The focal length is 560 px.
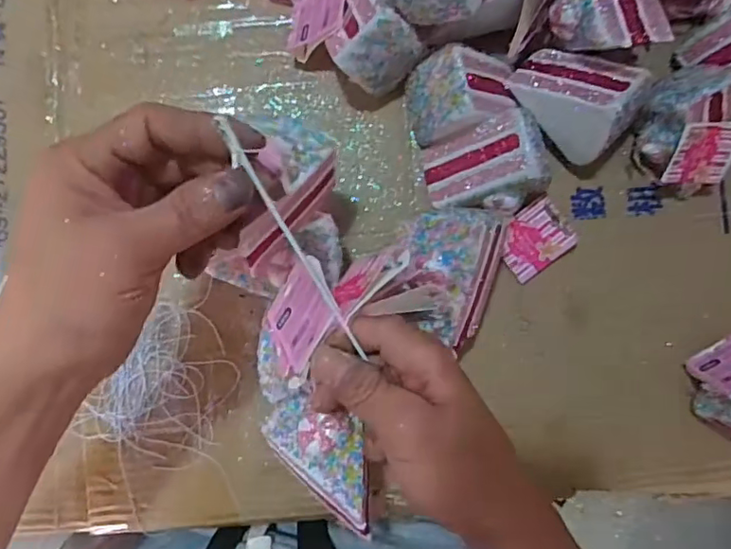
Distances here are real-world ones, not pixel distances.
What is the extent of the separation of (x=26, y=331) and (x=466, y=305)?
0.243 meters

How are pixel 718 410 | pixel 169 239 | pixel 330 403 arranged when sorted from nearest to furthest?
pixel 169 239
pixel 330 403
pixel 718 410

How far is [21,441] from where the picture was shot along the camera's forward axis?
253mm

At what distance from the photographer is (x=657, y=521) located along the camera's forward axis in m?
1.041

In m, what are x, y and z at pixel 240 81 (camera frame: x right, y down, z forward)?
(-0.098, -0.152, 0.445)

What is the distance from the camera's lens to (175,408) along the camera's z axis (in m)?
0.426

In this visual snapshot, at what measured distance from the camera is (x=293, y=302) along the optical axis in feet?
1.073

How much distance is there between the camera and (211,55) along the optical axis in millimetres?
446

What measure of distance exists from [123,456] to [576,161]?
40.4 cm

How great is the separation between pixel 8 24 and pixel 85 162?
0.297 metres

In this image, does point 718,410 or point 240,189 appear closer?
point 240,189

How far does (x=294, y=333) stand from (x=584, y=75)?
282 mm

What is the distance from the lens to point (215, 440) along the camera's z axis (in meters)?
0.425

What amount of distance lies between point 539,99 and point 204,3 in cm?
27.1

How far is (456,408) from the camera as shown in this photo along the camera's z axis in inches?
11.00

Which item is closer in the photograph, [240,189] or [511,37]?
[240,189]

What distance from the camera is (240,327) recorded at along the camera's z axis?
0.428 m

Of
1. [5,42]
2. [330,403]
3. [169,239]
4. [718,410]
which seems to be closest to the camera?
[169,239]

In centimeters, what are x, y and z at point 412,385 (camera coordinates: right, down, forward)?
(2.4, 5.8, 29.3)

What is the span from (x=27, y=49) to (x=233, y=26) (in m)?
0.164

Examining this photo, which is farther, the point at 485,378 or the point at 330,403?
the point at 485,378

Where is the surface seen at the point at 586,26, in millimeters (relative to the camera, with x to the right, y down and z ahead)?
(153, -172, 390)

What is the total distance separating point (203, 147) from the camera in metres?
0.255
